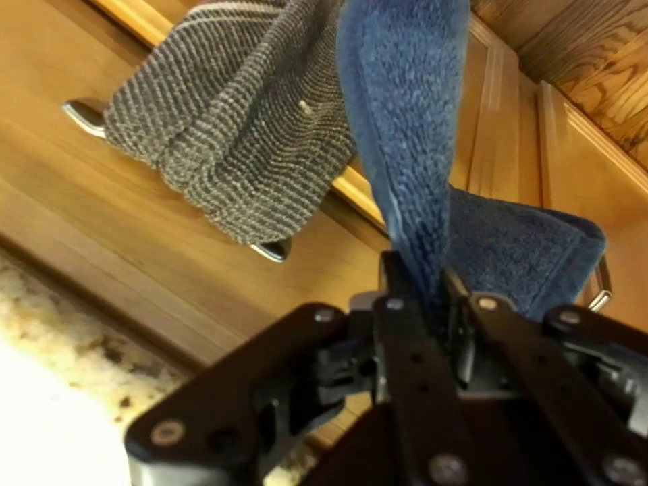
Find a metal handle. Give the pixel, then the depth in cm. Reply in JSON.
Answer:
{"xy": [601, 298], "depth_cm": 40.8}

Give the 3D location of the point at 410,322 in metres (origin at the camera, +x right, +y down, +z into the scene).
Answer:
(0.020, 0.019, 0.117)

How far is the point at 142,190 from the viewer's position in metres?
0.229

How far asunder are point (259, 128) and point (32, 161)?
99 mm

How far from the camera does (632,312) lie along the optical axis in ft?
1.705

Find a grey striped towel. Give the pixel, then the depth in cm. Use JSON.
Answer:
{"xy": [228, 127], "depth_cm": 22.4}

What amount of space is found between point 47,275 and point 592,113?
1.027 metres

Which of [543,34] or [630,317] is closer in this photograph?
[630,317]

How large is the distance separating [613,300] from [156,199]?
47.7 cm

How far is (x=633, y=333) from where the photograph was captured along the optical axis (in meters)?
0.115

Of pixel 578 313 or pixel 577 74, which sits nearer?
pixel 578 313

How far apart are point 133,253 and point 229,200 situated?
48 mm

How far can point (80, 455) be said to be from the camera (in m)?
0.154

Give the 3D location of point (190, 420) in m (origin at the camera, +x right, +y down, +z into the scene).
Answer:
(-0.023, 0.031, 0.086)

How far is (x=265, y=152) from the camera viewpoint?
244 mm

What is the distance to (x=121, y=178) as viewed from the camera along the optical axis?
22.6cm

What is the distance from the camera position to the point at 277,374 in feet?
0.333

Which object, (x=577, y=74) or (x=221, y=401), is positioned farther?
(x=577, y=74)

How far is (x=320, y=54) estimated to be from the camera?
299 mm
